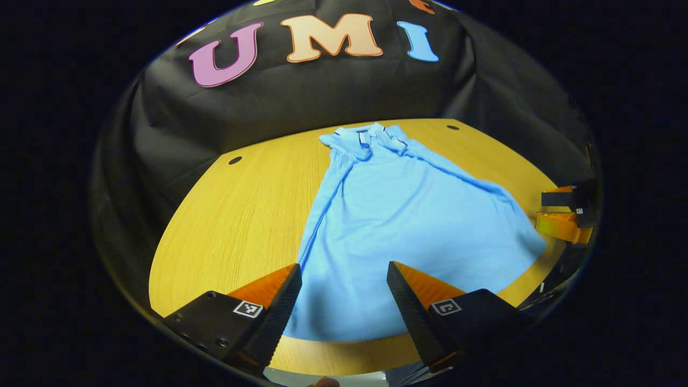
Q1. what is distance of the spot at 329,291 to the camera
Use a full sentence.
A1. The camera is separated from the spot at 329,291 by 6.6 inches.

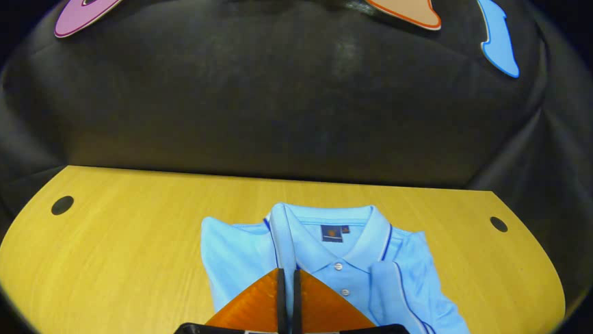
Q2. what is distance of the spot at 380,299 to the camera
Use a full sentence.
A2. The camera is separated from the spot at 380,299 by 6.2 inches.

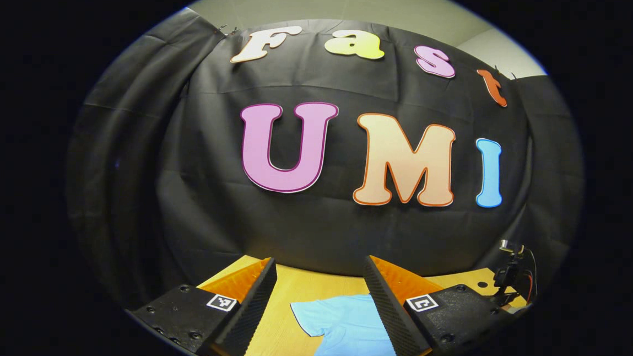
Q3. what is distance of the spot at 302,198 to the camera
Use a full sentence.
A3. The camera is separated from the spot at 302,198 by 20.9 inches.

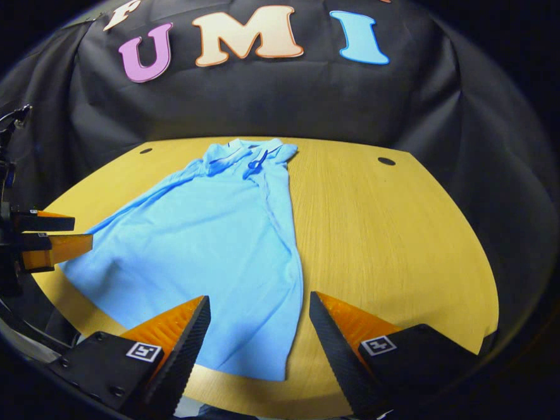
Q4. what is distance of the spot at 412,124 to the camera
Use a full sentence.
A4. The camera is separated from the spot at 412,124 by 22.1 inches.

